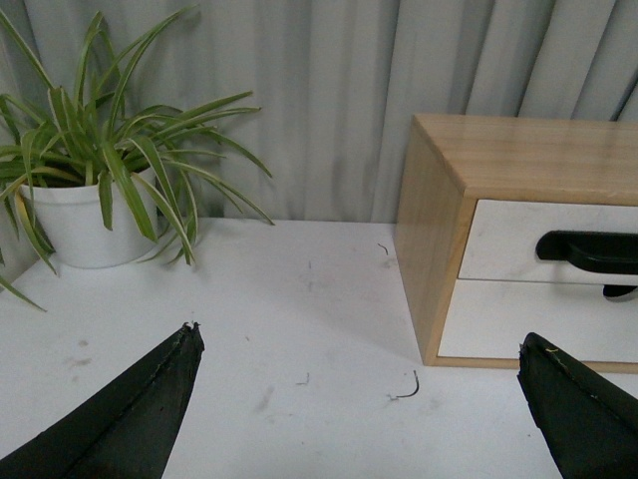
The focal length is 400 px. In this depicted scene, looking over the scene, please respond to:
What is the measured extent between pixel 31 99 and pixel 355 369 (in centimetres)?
54.8

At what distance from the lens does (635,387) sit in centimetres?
40.5

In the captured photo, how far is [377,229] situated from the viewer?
0.70 meters

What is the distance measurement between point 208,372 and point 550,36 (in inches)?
23.45

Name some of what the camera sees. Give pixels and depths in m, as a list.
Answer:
- white pot (75, 224): 0.509 m
- drawer (508, 240): 0.343 m

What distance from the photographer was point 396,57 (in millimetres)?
545

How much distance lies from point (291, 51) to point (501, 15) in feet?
0.93

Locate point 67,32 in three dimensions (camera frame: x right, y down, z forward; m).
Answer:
(-0.343, -0.291, 0.538)

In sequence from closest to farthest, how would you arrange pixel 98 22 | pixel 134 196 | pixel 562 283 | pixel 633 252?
1. pixel 633 252
2. pixel 562 283
3. pixel 134 196
4. pixel 98 22

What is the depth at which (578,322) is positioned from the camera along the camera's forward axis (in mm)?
387

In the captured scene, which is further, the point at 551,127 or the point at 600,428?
the point at 551,127

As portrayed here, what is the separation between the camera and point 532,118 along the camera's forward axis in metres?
0.58

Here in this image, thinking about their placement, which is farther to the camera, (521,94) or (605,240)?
(521,94)

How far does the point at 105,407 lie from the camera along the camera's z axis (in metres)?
0.07

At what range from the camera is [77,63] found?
0.56 m

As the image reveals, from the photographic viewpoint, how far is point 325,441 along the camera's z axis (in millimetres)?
352

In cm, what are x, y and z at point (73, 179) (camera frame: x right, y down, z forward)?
(-32.6, -8.8, 52.4)

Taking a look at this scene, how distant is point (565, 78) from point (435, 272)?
371 mm
